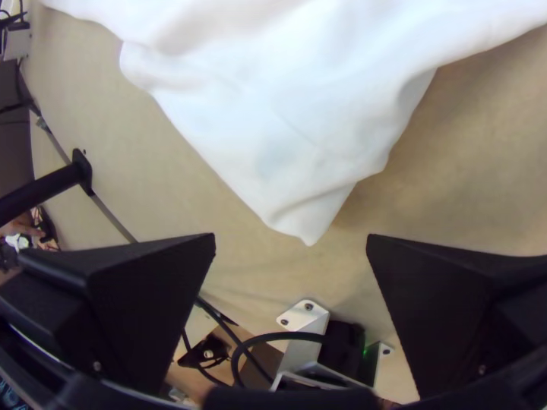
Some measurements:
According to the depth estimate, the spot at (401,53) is 8.7 centimetres from the camera.
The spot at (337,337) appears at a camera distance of 19.4 centimetres.
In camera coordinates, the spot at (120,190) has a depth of 25.1 centimetres.
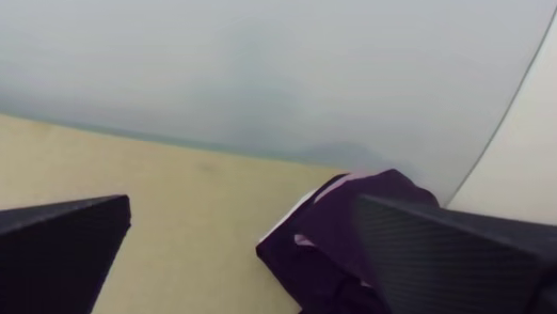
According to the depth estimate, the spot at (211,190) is 54.2 centimetres from the camera.
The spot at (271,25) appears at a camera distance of 52.2 centimetres.
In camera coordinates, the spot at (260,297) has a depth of 43.5 centimetres.
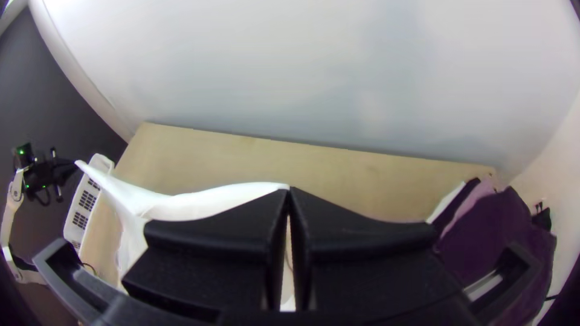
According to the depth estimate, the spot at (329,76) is 36.7 centimetres from the camera.
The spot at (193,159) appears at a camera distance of 52.7 centimetres.
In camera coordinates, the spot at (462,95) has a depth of 28.7 centimetres.
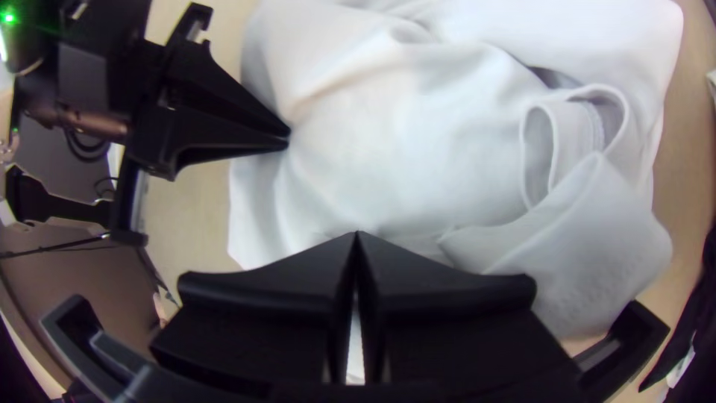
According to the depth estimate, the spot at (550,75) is 7.9 centimetres from the camera.
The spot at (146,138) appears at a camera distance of 9.5 centimetres.
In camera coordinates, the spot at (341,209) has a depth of 12.5 centimetres.
